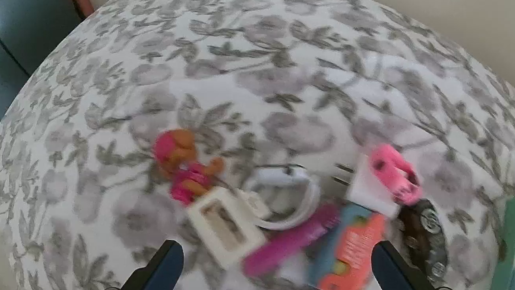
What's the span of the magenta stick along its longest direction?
0.084m

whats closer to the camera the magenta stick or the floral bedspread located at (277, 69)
the magenta stick

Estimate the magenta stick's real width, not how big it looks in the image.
0.018m

